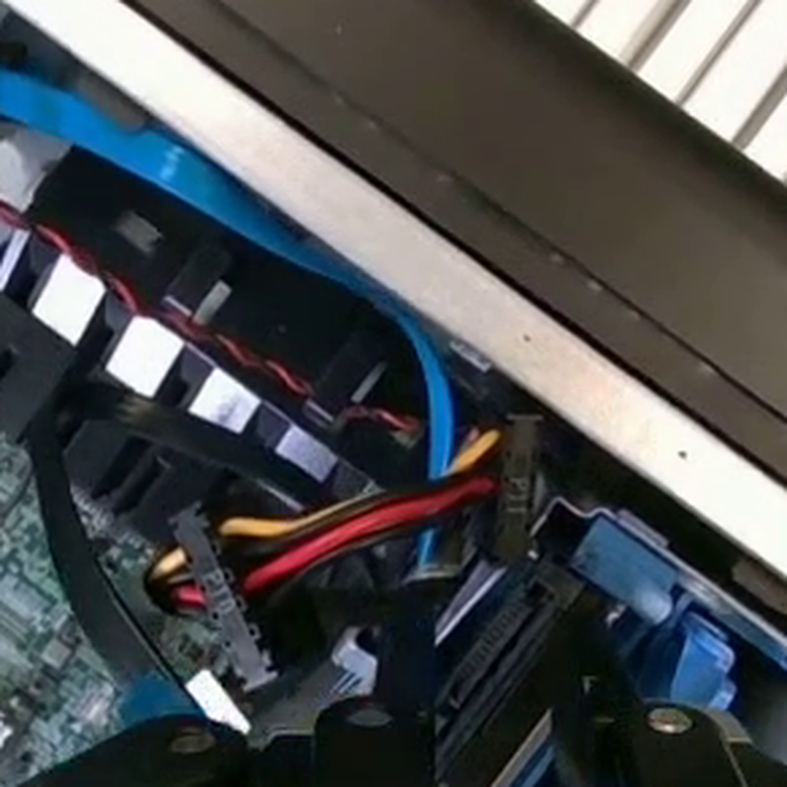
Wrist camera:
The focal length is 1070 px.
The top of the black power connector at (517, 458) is 18 cm above the table.
